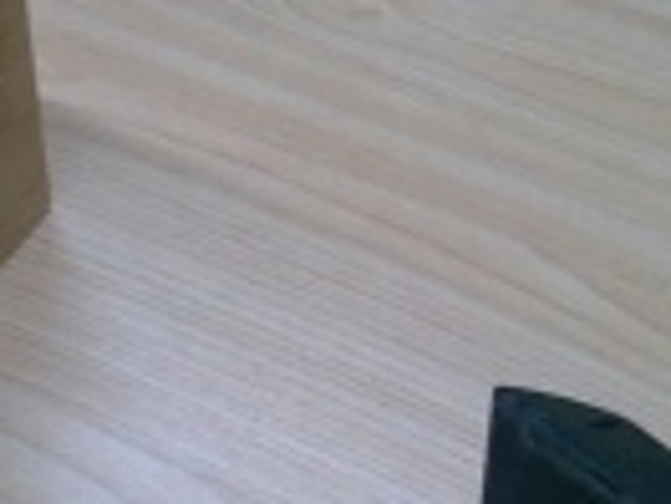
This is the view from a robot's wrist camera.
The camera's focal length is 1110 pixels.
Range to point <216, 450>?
Approximately 229 millimetres.

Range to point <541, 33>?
Approximately 334 millimetres.

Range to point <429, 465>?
Approximately 234 millimetres.

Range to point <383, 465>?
Approximately 232 millimetres.

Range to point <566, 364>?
Approximately 256 millimetres.

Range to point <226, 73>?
Approximately 310 millimetres.

